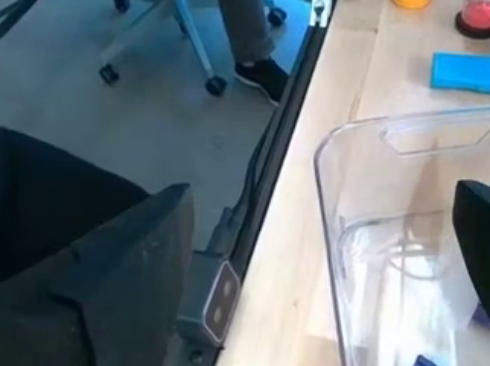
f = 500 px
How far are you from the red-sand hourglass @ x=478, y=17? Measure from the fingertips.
Roughly 17.5 inches

